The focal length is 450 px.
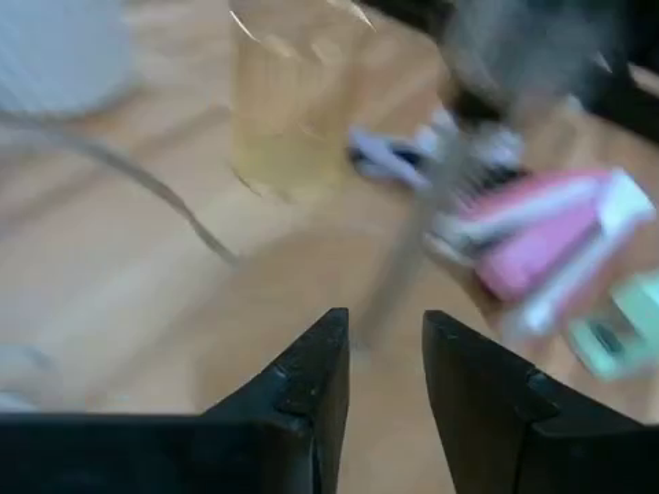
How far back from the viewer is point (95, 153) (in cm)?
30.0

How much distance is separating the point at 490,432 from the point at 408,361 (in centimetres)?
18.3

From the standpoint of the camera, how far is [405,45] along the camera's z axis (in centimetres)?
50.3

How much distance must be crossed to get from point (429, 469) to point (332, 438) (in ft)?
0.508

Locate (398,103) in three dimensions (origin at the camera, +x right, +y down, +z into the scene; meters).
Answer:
(0.065, -0.134, 0.415)

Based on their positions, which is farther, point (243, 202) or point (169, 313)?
point (243, 202)

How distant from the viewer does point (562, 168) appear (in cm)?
40.3

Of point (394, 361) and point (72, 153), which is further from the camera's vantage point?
point (72, 153)

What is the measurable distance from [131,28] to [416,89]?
28.0 cm

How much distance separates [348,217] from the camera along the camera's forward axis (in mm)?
305

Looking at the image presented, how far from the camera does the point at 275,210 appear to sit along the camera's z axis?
0.974 feet

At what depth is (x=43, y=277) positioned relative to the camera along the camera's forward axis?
233 mm

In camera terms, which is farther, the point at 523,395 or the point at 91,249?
the point at 91,249

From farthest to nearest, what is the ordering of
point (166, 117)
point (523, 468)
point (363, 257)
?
point (166, 117)
point (363, 257)
point (523, 468)

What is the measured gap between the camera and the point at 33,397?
7.71 inches

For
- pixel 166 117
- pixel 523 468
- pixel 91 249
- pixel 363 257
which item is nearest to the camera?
pixel 523 468

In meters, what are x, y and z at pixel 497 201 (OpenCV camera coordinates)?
(0.109, -0.030, 0.287)

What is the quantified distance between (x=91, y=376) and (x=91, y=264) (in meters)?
0.066

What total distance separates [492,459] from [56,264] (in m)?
0.246

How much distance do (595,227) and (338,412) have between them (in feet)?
0.881

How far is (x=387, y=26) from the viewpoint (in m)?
0.528

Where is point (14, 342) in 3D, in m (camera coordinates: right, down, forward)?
(-0.150, 0.045, 0.209)

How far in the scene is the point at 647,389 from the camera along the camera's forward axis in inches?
10.27
